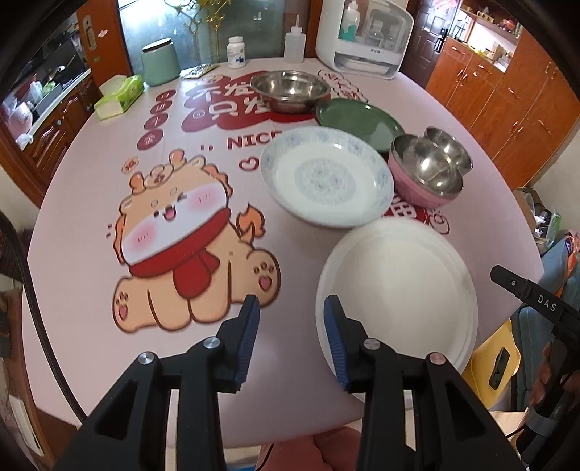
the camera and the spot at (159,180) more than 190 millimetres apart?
Yes.
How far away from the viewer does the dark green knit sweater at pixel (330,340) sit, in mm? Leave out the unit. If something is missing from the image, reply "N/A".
N/A
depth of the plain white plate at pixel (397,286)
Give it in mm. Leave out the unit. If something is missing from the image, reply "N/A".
238
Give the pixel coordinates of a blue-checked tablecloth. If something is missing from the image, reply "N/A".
N/A
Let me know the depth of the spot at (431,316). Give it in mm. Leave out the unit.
222
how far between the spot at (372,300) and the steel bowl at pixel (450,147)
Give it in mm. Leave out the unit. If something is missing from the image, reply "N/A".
341
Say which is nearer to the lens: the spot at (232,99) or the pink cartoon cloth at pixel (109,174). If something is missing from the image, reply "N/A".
pink cartoon cloth at pixel (109,174)
